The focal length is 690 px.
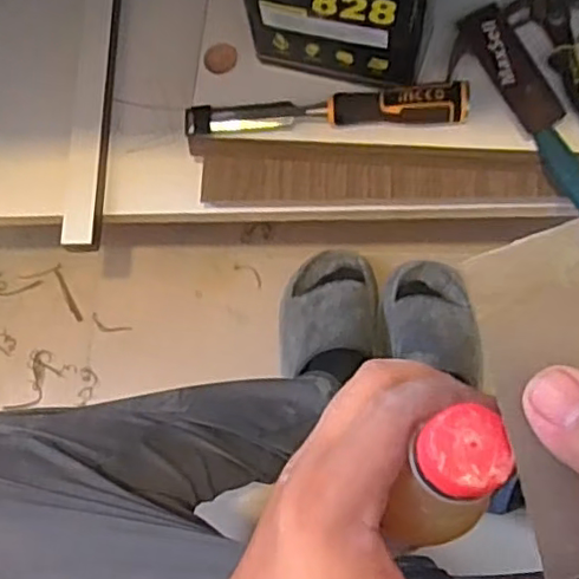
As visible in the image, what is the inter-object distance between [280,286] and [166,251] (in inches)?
6.21

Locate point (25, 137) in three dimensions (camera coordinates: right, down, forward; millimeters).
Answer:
(-294, -162, 805)

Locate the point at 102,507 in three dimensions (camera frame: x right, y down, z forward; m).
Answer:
(-0.131, 0.153, 0.464)

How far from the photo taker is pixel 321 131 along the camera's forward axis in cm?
71.4

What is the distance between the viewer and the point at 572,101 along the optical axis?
2.262ft

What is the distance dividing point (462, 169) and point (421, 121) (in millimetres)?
65

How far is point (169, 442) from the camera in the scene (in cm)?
57.7

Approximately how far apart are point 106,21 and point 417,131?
377mm

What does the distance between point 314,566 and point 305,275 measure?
0.617m

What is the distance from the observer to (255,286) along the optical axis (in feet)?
2.895

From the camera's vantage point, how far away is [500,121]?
0.701 meters

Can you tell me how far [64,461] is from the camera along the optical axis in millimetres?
499

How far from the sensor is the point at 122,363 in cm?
87.7

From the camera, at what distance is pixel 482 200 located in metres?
0.716

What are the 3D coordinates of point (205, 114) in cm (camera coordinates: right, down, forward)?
(-8.5, -16.9, 73.3)

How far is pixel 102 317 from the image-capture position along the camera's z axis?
892 millimetres
